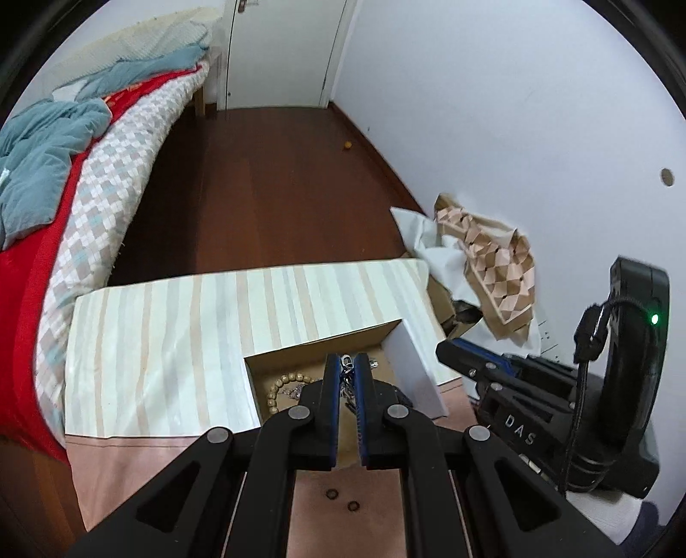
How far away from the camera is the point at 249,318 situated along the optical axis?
0.320 metres

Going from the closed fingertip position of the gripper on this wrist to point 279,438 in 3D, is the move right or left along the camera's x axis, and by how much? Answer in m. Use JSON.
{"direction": "left", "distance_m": 0.018}

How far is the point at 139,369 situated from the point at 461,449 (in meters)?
0.343

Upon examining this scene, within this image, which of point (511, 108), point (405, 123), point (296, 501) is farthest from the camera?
point (405, 123)

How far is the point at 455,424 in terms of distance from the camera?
0.302 m

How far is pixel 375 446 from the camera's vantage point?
0.068 m

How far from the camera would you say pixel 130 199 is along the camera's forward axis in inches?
15.76

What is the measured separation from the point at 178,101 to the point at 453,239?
121.8cm

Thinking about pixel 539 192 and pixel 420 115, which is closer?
pixel 539 192

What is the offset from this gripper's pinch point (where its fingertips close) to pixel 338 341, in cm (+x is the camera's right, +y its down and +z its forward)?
(-0.7, 1.7, 14.2)

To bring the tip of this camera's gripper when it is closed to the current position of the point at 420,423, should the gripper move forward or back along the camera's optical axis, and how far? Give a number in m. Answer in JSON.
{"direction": "back", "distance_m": 0.060}

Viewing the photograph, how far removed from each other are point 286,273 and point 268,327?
0.086 meters

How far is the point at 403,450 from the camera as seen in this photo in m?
0.065

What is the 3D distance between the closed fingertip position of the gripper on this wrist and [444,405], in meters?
0.173

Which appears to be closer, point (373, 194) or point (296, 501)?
point (296, 501)

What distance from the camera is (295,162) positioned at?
4.283 ft

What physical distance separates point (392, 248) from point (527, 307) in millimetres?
627

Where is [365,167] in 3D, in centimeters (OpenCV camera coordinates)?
(12.0, -73.3, 143.4)

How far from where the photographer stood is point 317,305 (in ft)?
1.162

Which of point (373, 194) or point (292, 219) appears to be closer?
point (292, 219)

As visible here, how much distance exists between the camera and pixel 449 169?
95.1 centimetres

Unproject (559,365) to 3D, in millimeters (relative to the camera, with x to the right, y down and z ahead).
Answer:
(175, 61, 155)

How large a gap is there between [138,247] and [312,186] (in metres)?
0.853

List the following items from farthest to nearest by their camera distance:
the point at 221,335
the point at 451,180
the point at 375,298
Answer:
the point at 451,180, the point at 375,298, the point at 221,335

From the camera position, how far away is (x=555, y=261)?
60.5 centimetres

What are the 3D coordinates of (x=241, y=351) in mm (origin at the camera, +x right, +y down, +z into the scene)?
(-125, 72, 295)

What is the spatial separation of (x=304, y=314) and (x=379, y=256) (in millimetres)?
774
